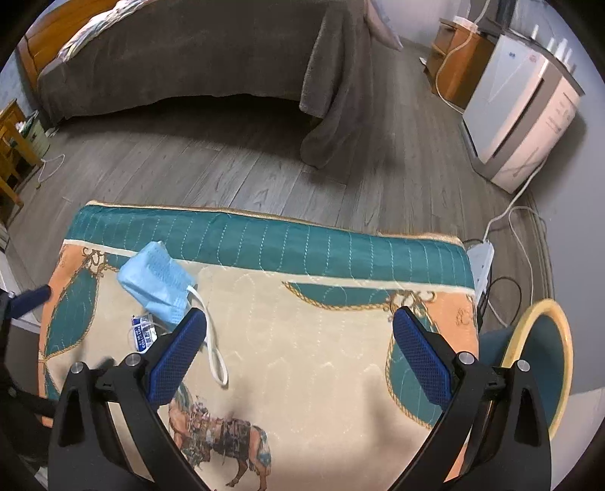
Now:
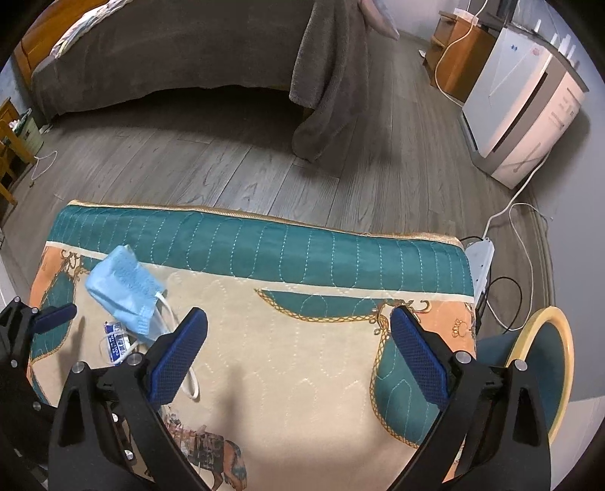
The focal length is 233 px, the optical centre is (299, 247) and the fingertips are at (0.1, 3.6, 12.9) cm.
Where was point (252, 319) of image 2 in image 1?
[279, 309]
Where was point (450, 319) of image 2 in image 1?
[453, 309]
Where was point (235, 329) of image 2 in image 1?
[264, 318]
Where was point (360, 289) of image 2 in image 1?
[375, 281]
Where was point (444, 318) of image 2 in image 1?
[449, 308]
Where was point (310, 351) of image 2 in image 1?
[332, 337]
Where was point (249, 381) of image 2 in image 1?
[276, 366]
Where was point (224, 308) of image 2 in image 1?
[253, 299]
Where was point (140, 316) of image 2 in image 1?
[174, 307]
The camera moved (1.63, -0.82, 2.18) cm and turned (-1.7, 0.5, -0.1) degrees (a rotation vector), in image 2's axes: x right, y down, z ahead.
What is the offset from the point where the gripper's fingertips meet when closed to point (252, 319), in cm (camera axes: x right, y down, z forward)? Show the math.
Same point in image 1: (279, 309)
Lens distortion: too large to triangulate
Depth ~ 15.8 cm
Right of the camera ~ -3.4 cm
Down from the camera ~ 5.2 cm
Offset = (right, down, depth) - fingertips = (-3.4, 5.2, 15.8) - (0.1, 3.6, 12.9) = (-3.5, 1.6, 2.9) cm
If I closed now, would that point be between the fingertips? no
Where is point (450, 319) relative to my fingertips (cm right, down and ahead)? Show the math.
Same point in image 1: (453, 309)
Lens distortion: too large to triangulate
Depth ~ 16.1 cm
Right of the camera ~ 12.8 cm
Down from the camera ~ 6.2 cm
Offset = (right, down, depth) - fingertips = (12.8, 6.2, 16.1) - (0.1, 3.6, 12.9) = (12.7, 2.6, 3.2) cm
If I closed now, would that point be between the fingertips? no
